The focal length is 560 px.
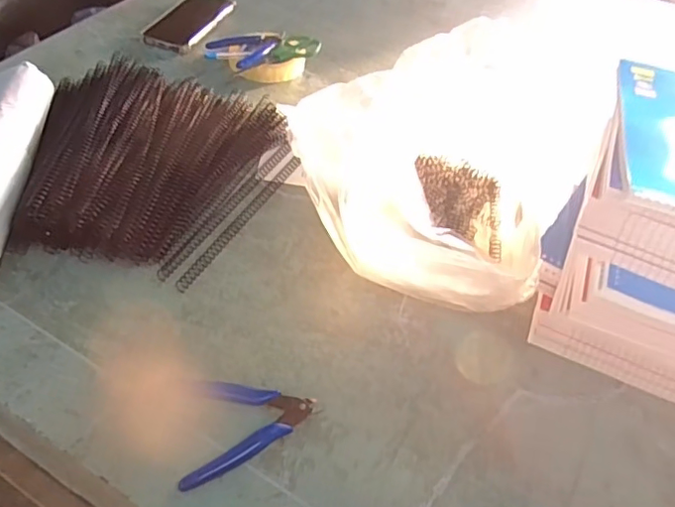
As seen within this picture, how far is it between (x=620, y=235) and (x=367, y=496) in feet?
0.876

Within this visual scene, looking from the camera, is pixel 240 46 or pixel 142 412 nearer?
pixel 142 412

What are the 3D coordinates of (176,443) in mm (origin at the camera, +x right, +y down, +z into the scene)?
(-122, 144, 410)

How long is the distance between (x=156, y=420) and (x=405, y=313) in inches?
9.55

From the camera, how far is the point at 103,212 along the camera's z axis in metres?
0.495

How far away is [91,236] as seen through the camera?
497 mm

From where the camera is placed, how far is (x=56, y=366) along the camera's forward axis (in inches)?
17.20

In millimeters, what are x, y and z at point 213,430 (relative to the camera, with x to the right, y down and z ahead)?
(-96, 136, 420)

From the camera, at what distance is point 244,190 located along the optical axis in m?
0.608

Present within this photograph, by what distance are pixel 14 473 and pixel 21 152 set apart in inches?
26.72

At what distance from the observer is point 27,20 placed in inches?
42.63

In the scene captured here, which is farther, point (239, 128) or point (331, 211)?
point (239, 128)

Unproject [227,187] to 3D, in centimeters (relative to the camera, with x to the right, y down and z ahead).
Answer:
(-12.1, -7.3, 60.0)

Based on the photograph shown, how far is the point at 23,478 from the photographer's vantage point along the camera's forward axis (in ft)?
3.024

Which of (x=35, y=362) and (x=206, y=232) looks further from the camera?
(x=206, y=232)

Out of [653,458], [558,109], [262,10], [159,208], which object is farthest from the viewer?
[262,10]

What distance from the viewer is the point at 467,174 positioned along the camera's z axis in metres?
0.667

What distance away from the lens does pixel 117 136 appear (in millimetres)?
574

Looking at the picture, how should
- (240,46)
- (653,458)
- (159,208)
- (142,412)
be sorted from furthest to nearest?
(240,46)
(159,208)
(653,458)
(142,412)

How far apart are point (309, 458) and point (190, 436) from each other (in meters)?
0.092

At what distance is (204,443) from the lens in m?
0.412

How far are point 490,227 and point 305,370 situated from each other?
10.69 inches

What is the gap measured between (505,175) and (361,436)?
14.40 inches
